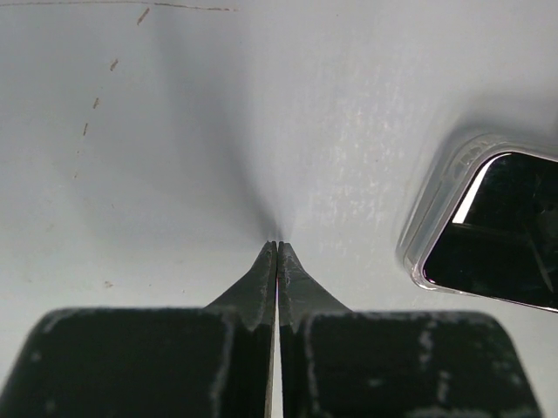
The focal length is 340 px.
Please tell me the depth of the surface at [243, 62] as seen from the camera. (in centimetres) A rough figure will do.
12 centimetres
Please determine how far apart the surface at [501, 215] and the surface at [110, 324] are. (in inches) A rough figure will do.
6 inches
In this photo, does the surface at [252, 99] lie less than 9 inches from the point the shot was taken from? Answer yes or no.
yes
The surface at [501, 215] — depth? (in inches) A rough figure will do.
6 inches
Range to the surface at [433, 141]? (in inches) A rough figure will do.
5 inches
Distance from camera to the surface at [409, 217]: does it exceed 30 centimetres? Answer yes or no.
no
